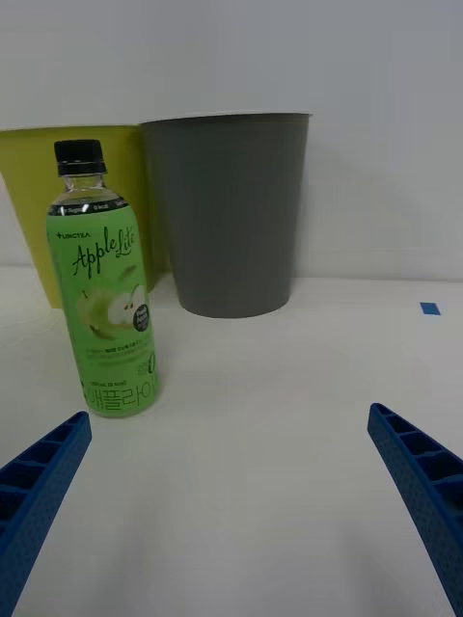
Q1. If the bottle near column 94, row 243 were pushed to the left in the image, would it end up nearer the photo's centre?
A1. No

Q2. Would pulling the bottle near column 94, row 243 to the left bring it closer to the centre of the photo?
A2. No

